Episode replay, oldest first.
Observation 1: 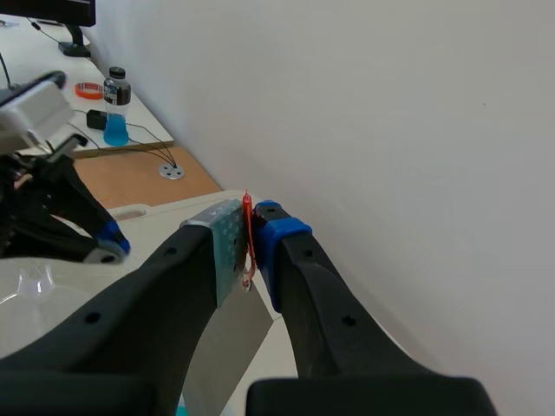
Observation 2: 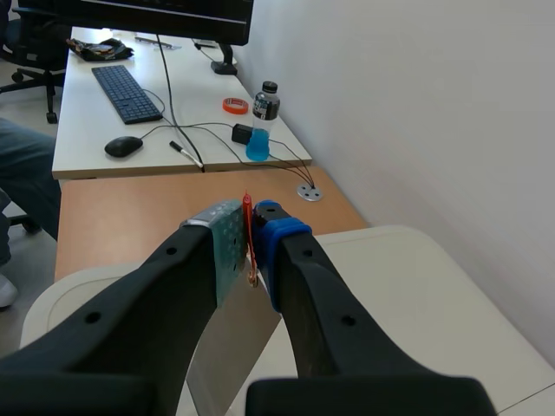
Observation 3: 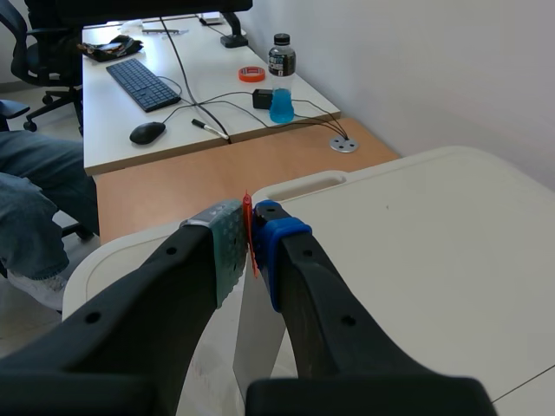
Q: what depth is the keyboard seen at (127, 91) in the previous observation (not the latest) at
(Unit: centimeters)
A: 109cm
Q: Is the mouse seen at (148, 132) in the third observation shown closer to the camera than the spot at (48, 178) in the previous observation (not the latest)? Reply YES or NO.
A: YES
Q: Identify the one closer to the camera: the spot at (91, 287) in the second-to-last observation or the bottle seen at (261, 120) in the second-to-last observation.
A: The spot at (91, 287) in the second-to-last observation
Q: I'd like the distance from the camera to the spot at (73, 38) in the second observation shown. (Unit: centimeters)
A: 126cm
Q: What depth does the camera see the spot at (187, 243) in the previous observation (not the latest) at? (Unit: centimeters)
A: 9cm
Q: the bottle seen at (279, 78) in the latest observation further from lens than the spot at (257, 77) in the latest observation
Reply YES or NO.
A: NO
